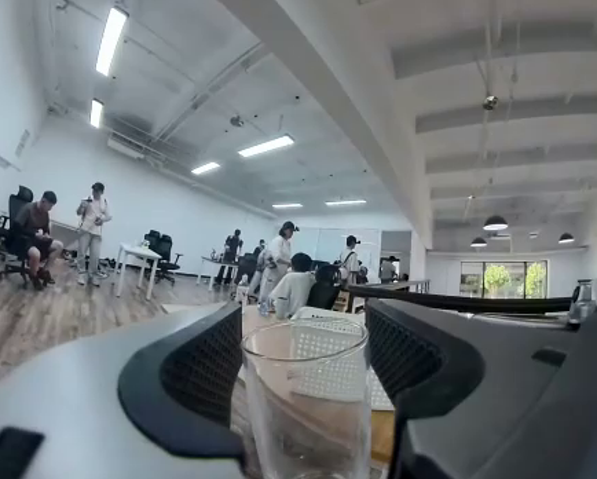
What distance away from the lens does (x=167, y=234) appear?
5.325 meters

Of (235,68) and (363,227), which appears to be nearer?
(235,68)

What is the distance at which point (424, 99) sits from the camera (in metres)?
2.515

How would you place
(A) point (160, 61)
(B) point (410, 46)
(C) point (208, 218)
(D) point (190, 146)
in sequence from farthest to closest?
(C) point (208, 218), (D) point (190, 146), (A) point (160, 61), (B) point (410, 46)

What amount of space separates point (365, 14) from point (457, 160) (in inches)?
157.26

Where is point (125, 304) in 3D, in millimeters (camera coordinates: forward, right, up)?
(2544, -2481, -1047)

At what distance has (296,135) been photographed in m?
4.034

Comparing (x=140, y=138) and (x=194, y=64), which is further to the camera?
(x=140, y=138)

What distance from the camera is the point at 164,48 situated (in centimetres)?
181.8

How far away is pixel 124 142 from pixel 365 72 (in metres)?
5.578

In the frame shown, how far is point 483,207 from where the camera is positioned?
5.163 m

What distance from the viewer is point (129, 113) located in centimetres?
331.5

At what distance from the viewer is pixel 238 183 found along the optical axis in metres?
6.510

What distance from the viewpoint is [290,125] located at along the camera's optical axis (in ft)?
12.200

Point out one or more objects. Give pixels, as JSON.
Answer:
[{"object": "cup", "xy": [308, 434]}]

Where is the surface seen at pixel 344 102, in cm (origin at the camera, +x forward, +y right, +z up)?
(114.0, 30.2, 88.1)

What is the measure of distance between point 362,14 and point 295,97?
180.6cm

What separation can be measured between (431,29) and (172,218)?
22.077ft
